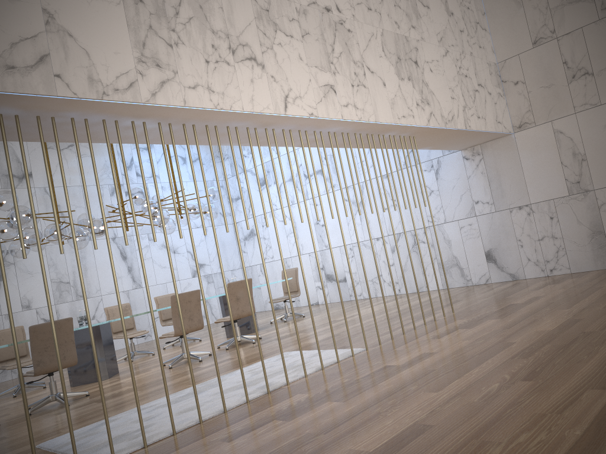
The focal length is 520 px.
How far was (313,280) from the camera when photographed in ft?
41.4

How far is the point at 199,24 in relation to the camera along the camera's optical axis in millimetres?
4519

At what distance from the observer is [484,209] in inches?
373

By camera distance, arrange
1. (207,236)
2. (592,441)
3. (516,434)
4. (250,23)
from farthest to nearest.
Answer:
1. (207,236)
2. (250,23)
3. (516,434)
4. (592,441)

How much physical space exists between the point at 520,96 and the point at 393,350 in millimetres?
5626

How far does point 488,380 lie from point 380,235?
754 cm

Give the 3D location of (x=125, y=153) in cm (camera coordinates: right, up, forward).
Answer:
(-429, 176, 1265)

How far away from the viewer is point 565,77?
27.4 ft

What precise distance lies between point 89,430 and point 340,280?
7931 millimetres

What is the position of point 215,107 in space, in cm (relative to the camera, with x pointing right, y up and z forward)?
(-75, 102, 447)

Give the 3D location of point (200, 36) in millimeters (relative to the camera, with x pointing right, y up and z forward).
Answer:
(-876, 1633, 4505)

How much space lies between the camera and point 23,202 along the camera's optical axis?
427 inches

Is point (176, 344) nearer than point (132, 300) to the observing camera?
Yes

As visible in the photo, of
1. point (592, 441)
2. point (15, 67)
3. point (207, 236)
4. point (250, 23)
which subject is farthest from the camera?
point (207, 236)

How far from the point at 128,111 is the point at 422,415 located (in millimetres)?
3067

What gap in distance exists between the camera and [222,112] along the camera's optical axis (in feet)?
15.1

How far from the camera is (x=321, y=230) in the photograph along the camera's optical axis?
1229cm

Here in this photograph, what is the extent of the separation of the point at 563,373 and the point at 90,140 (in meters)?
3.71

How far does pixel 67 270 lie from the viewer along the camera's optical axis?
36.7 ft

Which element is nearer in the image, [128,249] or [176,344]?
[176,344]

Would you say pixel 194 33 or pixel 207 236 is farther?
pixel 207 236

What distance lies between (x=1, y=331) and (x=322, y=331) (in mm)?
5041

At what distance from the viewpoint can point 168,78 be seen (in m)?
4.18
